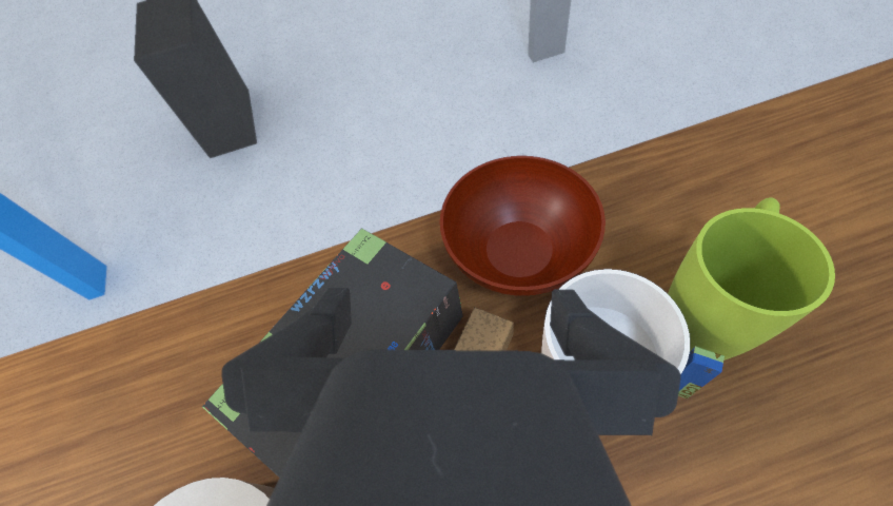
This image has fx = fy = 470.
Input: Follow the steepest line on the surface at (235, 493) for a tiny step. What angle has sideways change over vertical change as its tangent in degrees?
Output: 90
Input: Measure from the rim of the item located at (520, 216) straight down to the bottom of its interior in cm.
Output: 5
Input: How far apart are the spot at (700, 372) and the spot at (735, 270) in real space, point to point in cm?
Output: 10
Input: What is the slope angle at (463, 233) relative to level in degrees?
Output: 47
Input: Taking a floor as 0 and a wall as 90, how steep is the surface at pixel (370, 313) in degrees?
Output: 0
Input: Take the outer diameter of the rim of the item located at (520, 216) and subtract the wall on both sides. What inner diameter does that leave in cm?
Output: 12
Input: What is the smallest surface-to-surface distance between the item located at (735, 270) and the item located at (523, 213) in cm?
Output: 5
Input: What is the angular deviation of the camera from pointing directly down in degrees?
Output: 32
